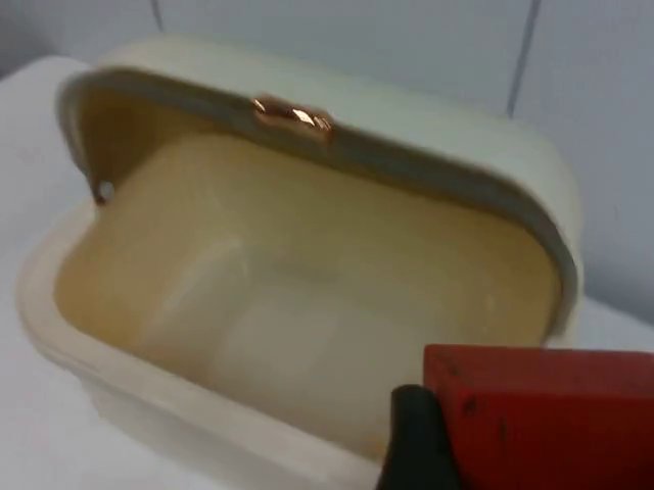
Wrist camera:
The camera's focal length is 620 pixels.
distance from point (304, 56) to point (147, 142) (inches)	8
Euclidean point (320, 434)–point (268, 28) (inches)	15
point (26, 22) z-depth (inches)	31
